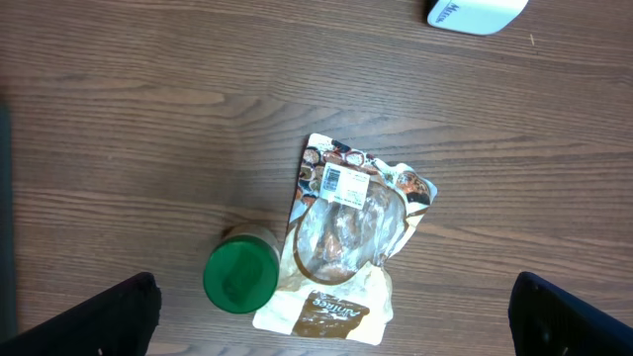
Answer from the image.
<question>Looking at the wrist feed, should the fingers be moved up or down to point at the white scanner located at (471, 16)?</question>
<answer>Up</answer>
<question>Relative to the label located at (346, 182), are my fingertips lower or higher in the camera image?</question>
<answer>Lower</answer>
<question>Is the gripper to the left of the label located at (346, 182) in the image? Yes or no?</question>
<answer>Yes</answer>
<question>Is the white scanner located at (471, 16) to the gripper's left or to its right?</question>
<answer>Right</answer>
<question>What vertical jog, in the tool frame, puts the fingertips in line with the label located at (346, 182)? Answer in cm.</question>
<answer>Down 8.1 cm</answer>
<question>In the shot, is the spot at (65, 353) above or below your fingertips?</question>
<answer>Below</answer>
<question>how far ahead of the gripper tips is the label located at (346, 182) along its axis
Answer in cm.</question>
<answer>23.2 cm</answer>
